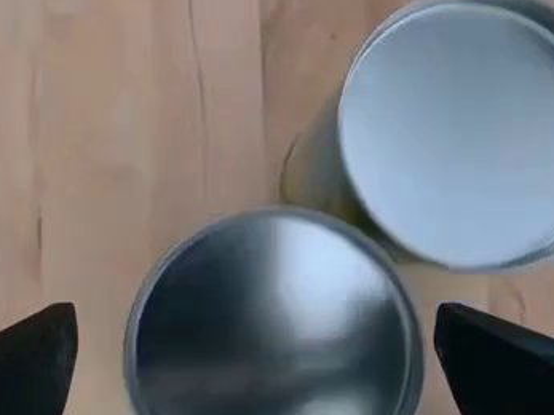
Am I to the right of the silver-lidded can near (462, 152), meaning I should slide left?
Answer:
No.
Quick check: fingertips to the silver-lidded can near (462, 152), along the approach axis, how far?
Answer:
Looks like 0.8 in.
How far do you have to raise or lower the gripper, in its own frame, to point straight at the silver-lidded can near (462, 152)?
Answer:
Go 1.3 in up.
